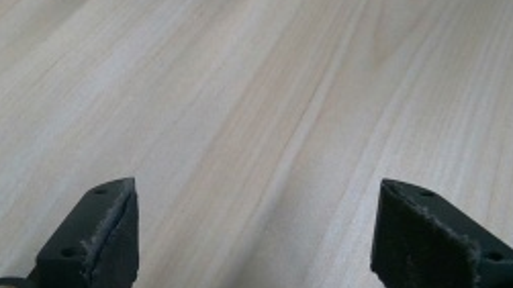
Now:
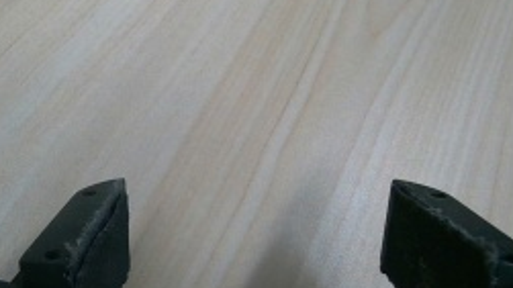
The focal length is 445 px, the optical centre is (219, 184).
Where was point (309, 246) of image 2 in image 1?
[319, 246]
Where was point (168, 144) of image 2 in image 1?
[193, 151]
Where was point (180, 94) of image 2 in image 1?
[205, 108]
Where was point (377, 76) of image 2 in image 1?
[382, 96]
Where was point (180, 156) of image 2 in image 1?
[204, 162]
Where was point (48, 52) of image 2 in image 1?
[88, 68]
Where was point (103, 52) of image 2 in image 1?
[137, 69]
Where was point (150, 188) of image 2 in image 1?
[176, 190]
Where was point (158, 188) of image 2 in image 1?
[183, 191]
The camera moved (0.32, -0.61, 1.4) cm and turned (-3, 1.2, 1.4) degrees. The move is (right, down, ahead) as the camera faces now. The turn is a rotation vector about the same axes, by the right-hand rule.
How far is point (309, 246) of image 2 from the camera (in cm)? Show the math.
Same point in image 1: (319, 246)
Lens distortion: small
With the camera's turn undone = (319, 246) rotated by (3, -1.2, -1.4) degrees = (310, 220)
Shift in y = 220 − 246 = -26 px
Pixels from centre = 220 − 184 = 36 px
Depth = (focal length × move down − pixels from centre × move ahead) / shift = (445 × (-0.61) − 36 × 1.4) / (-26) = (-271.45 − 50.4) / (-26) = -321.85 / (-26) = 12.4 cm
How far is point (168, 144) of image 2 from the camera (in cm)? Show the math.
Same point in image 1: (193, 151)
Lens distortion: small
With the camera's turn undone = (193, 151) rotated by (3, -1.2, -1.4) degrees = (182, 128)
Shift in y = 128 − 144 = -16 px
Pixels from centre = 128 − 184 = -56 px
Depth = (focal length × move down − pixels from centre × move ahead) / shift = (445 × (-0.61) − (-56) × 1.4) / (-16) = (-271.45 − (-78.4)) / (-16) = -193.05 / (-16) = 12.1 cm
